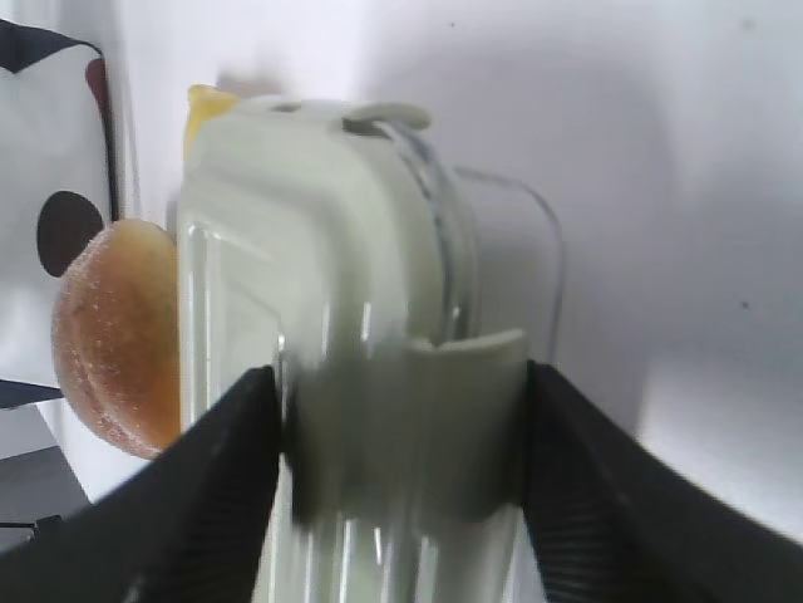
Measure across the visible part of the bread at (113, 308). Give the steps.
Physical size ≈ 10.6 cm
Edges: (112, 224), (117, 446)
Size in pixels = √((117 − 112)² + (446 − 224)²) = 222 px
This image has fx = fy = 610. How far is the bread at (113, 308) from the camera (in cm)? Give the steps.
Distance = focal length × physical size ÷ size in pixels = 610 × 10.6 ÷ 222 = 29.1 cm
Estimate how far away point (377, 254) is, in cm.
9.6
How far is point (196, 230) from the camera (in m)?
0.141
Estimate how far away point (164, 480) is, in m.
0.080
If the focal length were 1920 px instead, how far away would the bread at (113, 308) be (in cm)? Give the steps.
Distance = focal length × physical size ÷ size in pixels = 1920 × 10.6 ÷ 222 = 91.7 cm
